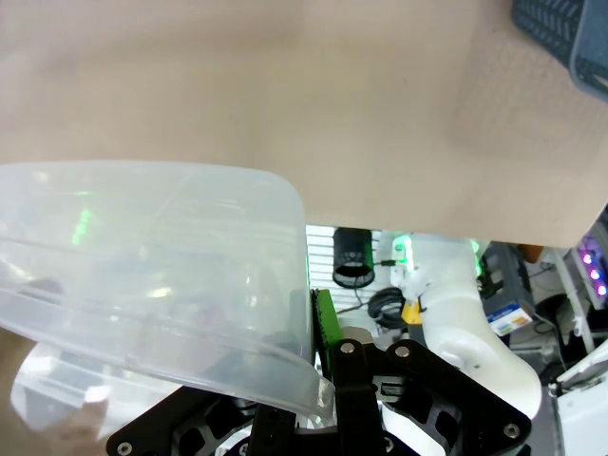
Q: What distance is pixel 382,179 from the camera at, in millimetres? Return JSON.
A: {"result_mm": 406}
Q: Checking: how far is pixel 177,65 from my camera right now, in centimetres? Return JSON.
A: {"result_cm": 31.4}
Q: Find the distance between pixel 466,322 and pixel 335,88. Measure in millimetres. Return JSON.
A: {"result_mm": 392}
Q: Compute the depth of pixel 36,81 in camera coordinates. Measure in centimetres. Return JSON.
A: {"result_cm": 31.4}
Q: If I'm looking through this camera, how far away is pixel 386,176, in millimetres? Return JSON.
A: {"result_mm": 403}
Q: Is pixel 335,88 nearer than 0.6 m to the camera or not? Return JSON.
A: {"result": true}
